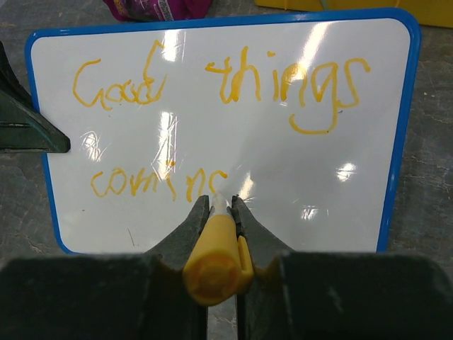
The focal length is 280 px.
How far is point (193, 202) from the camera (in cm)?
22.9
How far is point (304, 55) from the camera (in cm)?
17.6
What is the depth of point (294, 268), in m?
0.034
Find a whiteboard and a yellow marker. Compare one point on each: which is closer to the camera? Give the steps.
Whiteboard: at (159, 104), depth ≈ 21.4 cm
Yellow marker: at (217, 272), depth ≈ 6.6 cm
Compare the depths: 6.6 < 21.4
Answer: yellow marker
